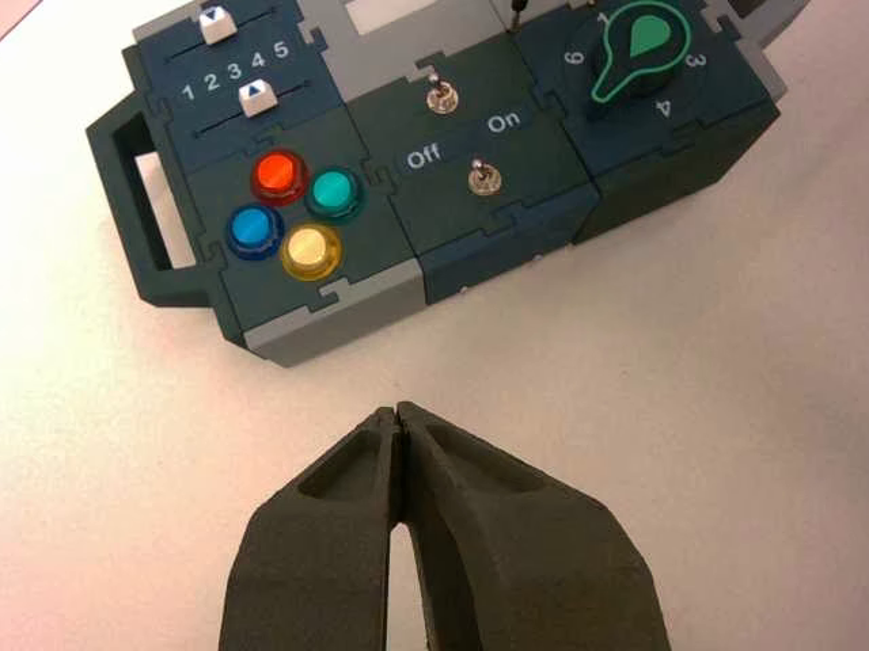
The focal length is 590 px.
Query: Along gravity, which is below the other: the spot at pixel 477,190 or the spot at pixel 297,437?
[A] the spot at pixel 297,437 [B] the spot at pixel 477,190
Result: A
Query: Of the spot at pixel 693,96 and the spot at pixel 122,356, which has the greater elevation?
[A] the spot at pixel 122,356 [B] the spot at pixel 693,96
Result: B
